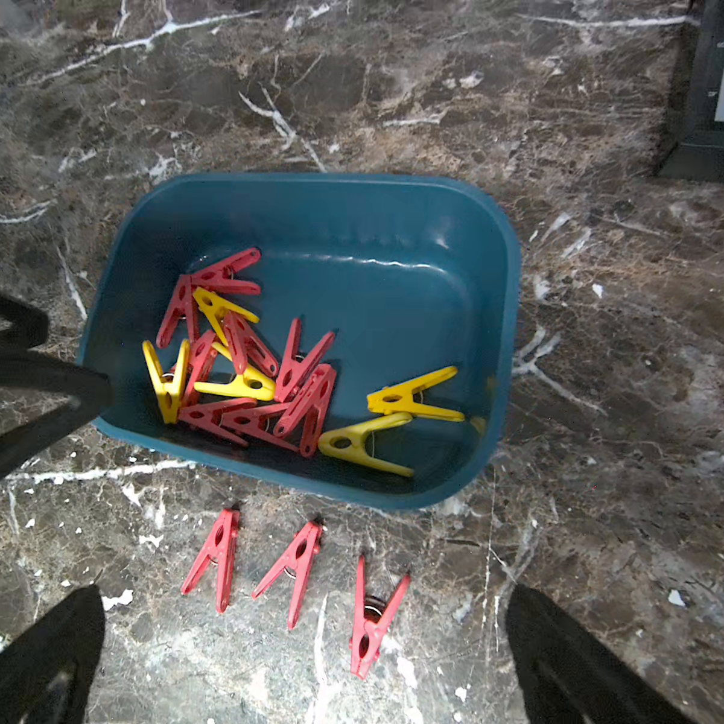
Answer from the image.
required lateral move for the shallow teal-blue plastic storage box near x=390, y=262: right
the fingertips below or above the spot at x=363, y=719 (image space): above
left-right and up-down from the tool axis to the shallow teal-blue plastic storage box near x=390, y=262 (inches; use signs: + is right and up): 2.3, 1.0
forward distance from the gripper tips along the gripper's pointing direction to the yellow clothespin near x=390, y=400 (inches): 6.1
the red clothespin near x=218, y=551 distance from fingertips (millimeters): 178
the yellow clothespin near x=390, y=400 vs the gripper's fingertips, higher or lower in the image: higher
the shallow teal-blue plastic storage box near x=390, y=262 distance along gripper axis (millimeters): 221
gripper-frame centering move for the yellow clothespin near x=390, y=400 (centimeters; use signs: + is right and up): 5.3, -3.9
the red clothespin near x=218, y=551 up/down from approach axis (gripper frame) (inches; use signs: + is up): -4.7
